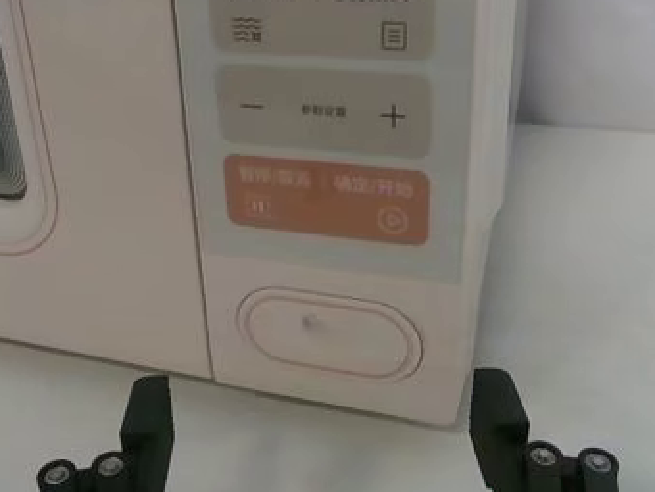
- Locate a control panel with one point. If it isn't there, say 'None'.
= (323,25)
